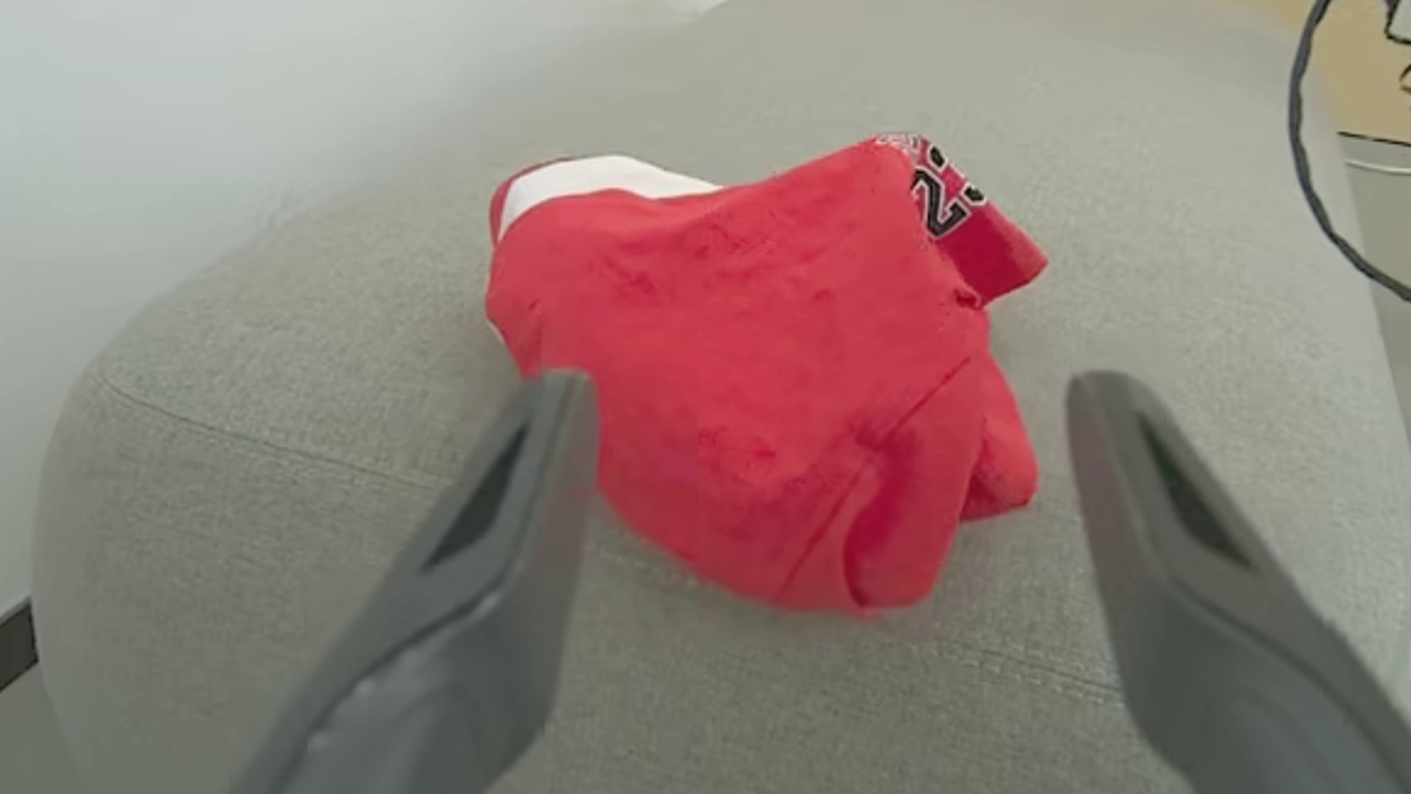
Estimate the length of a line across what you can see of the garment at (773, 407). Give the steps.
True size ≈ 13.6 cm
Endpoints: (758, 181), (788, 608)
Size in the image = √((788 − 758)² + (608 − 181)²) = 428 px
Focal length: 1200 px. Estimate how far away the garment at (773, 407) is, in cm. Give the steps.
Depth = focal length × true size / size in the image = 1200 × 13.6 / 428 = 38.1 cm
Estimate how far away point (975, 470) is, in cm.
32.8
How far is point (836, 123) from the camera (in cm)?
68.4
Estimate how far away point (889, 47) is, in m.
0.847
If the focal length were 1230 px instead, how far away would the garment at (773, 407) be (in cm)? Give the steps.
Depth = focal length × true size / size in the image = 1230 × 13.6 / 428 = 39.1 cm
